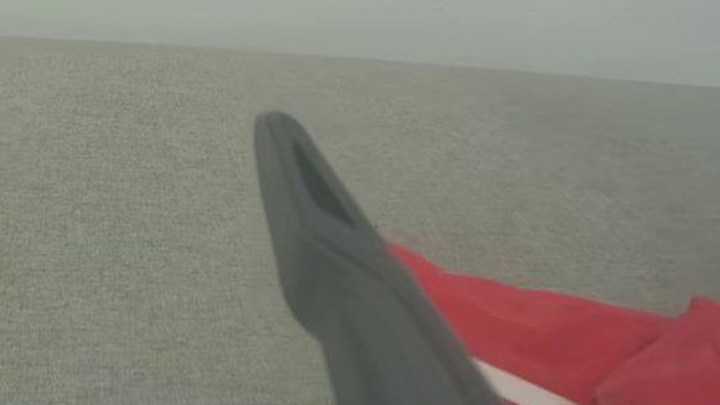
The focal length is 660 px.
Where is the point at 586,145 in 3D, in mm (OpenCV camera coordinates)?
(142, -40, 484)

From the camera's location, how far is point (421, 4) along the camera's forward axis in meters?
0.708

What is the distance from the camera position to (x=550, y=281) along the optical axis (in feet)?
1.188

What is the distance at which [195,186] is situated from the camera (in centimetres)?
33.7

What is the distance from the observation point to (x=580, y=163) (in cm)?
46.3

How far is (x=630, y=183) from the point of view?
0.457 meters

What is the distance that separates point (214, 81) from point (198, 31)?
0.235 metres

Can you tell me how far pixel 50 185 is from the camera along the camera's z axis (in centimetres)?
30.6

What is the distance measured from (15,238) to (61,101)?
0.402ft

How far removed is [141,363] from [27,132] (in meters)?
0.157

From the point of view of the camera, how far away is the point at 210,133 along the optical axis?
0.378m

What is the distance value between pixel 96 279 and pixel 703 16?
2.564 ft

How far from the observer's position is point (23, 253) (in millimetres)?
270

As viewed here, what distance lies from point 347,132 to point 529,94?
18.1 cm

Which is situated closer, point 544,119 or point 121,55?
point 121,55

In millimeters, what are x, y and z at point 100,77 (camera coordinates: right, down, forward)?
(-164, -79, 399)

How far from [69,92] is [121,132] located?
5.5 centimetres

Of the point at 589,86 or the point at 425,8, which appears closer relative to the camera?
the point at 589,86

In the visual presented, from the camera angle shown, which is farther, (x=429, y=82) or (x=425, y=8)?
(x=425, y=8)

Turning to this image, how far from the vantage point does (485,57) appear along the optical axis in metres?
0.779

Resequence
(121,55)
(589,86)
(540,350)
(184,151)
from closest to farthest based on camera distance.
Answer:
(540,350)
(184,151)
(121,55)
(589,86)

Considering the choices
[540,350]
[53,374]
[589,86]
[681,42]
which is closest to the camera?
[53,374]

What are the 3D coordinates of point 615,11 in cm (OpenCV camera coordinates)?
(27.2, -21.1, 79.3)
